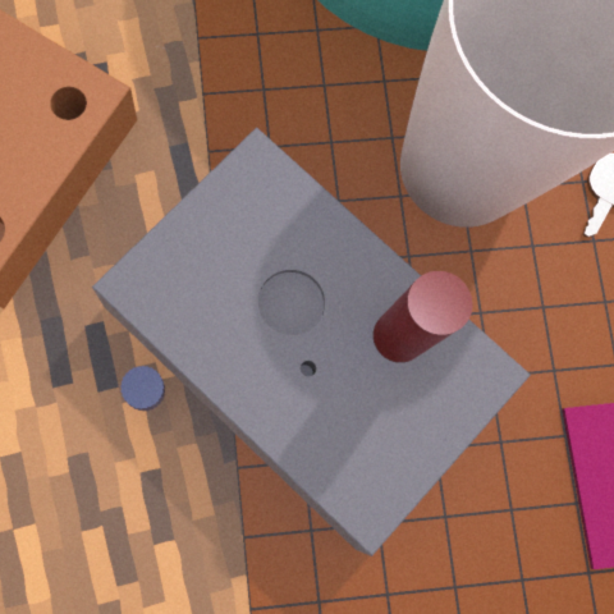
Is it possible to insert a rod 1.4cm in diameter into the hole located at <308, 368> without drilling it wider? no
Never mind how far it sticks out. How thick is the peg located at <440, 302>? 2.1cm
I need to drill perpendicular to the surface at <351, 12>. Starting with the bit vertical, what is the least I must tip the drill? 81 degrees
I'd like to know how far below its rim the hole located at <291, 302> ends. 0.4cm
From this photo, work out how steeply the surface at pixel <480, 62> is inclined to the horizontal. 84 degrees
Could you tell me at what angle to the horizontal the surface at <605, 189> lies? 1 degree
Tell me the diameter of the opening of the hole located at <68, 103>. 1.5cm
